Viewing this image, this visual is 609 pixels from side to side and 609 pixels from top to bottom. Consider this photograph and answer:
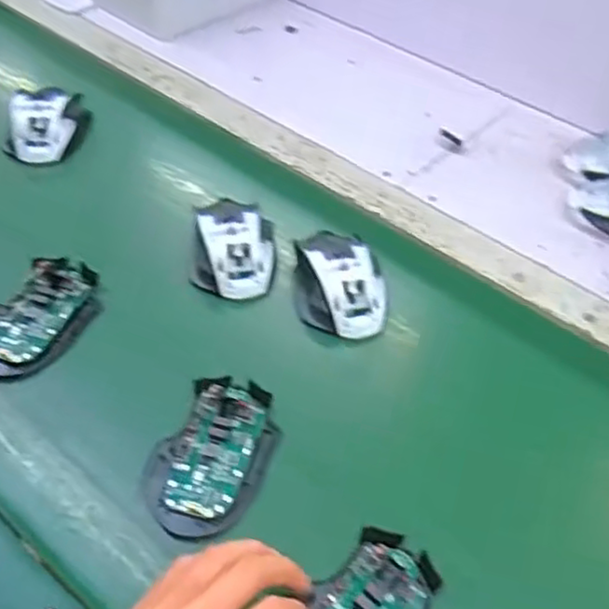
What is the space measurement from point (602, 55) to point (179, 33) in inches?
38.83

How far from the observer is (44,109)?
703 mm

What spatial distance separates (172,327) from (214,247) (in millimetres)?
74

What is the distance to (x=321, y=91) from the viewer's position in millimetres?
826

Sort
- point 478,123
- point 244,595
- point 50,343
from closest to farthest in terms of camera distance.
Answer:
point 244,595 < point 50,343 < point 478,123

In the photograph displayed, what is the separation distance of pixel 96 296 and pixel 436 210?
1.073ft

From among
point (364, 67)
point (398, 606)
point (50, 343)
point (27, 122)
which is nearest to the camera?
point (398, 606)

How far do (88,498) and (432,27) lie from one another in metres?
1.392

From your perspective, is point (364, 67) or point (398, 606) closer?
point (398, 606)

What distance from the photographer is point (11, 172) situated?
0.669 meters

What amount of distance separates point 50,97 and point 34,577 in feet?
1.605

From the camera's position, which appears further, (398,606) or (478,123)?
(478,123)

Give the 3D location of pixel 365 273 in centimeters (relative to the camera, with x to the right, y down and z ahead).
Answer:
(4.9, -2.5, 56.0)

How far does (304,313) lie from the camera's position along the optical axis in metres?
0.564

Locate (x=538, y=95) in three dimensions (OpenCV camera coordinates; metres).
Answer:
(0.518, -0.462, 1.527)

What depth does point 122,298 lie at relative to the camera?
56.9 cm

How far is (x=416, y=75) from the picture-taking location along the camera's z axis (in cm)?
86.0

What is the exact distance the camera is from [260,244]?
0.583 meters

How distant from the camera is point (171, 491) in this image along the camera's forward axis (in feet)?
1.445

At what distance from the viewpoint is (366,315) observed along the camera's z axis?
55.3 cm

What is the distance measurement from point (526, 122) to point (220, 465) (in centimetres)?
54.1

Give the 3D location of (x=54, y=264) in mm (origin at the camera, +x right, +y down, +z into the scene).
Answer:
(-202, -32, 570)

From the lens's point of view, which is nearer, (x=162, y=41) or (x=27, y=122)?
(x=27, y=122)
